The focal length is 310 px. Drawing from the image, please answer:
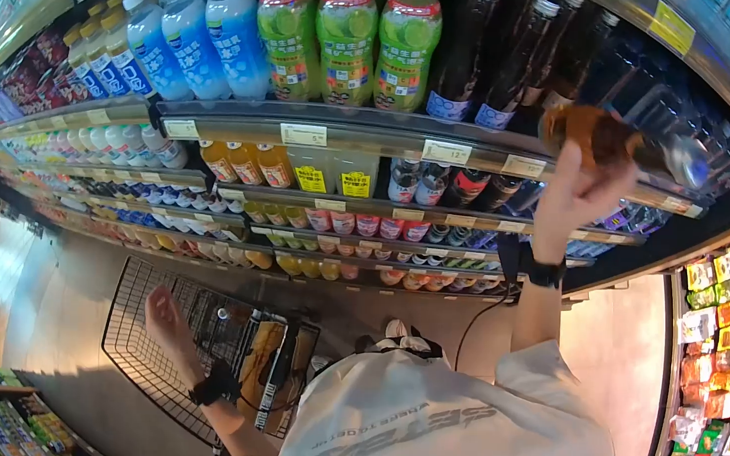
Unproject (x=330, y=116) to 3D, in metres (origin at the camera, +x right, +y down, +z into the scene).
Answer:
(-0.047, -0.147, 0.385)

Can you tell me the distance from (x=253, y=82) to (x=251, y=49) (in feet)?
0.169

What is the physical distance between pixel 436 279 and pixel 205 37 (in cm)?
115.2

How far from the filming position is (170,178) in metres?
0.607

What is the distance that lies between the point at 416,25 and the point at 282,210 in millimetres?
632

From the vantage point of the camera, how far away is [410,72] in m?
0.305

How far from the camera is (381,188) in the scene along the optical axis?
2.149 feet

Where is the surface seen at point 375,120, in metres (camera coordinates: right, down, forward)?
(0.013, -0.141, 0.386)

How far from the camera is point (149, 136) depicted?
18.42 inches

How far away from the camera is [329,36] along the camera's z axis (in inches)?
10.31

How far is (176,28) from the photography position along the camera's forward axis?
0.246 m

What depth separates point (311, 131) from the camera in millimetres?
395

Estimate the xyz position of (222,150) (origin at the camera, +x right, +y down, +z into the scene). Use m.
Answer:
(-0.276, -0.145, 0.528)

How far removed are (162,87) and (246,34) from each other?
16.2 centimetres

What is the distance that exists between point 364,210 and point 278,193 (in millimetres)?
187

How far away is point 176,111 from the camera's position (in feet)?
1.265

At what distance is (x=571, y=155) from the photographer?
221 mm
